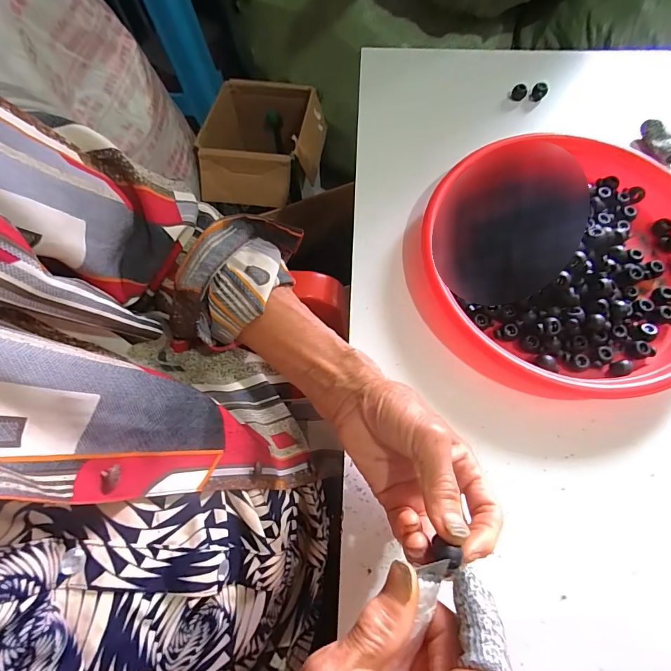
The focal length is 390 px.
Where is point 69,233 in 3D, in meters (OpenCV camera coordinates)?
(-0.150, -0.057, 0.221)

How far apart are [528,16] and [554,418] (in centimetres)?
76.5

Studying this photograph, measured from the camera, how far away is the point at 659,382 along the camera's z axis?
29.7 centimetres

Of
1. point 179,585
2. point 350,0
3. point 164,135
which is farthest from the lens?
point 350,0

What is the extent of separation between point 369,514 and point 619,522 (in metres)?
0.183

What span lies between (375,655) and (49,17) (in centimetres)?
72.3

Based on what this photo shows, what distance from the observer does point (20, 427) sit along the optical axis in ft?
0.584

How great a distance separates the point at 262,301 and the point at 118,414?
0.122m

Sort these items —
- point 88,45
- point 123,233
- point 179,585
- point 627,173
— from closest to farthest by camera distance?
point 179,585 < point 123,233 < point 627,173 < point 88,45

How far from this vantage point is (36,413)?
0.182 metres

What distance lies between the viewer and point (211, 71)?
3.041 ft

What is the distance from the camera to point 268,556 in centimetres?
26.9

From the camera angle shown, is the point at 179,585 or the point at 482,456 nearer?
the point at 179,585

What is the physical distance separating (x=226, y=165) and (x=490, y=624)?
2.408ft

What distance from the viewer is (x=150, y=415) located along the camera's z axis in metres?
0.234

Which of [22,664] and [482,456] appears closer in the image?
[22,664]

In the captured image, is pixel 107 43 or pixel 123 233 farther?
pixel 107 43

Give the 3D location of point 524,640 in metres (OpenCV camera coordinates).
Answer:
(0.129, 0.208, 0.269)

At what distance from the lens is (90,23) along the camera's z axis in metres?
0.516

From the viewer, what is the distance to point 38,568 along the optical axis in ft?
0.578

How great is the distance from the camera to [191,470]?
26.0 centimetres

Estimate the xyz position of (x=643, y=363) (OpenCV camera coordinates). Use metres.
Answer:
(0.257, 0.023, 0.329)

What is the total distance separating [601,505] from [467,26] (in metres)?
0.820
